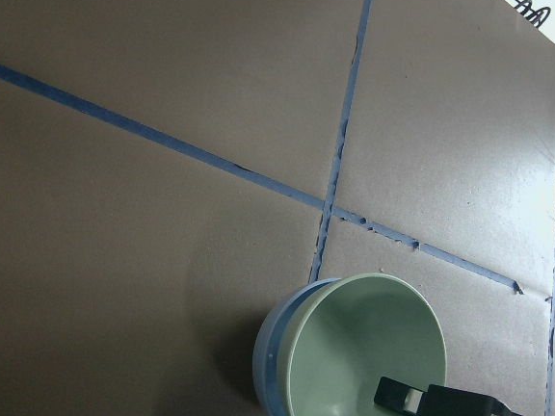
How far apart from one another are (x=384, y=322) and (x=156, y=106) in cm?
24.9

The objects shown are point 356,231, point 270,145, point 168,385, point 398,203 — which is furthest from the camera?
point 398,203

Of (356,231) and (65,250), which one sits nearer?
(65,250)

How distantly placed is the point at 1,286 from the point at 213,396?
0.175 metres

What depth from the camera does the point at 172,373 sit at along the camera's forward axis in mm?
340

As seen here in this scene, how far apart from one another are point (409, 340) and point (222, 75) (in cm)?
27.0

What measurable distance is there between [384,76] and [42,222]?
14.73 inches

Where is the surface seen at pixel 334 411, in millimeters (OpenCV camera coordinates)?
(44, 156, 346)

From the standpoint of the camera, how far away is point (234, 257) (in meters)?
0.379

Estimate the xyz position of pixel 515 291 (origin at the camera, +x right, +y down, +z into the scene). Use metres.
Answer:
(0.298, 0.105, 0.569)

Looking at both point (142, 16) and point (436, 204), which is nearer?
point (142, 16)

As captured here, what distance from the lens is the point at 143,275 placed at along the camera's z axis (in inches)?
13.29

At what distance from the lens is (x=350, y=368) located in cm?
35.6

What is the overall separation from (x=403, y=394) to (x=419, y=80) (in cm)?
35.6

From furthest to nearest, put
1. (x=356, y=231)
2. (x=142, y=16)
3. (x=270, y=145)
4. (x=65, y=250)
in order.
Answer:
(x=356, y=231)
(x=270, y=145)
(x=142, y=16)
(x=65, y=250)

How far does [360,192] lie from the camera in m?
0.459

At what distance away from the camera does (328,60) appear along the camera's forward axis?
458mm

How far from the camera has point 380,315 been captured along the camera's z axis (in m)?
0.350

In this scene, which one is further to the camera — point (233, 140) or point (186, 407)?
point (233, 140)

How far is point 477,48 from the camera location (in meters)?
0.593

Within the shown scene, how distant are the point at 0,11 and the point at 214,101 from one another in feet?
0.549

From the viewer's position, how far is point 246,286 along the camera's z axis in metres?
0.381

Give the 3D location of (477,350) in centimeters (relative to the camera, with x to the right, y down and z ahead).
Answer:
(22.9, 16.3, 51.9)
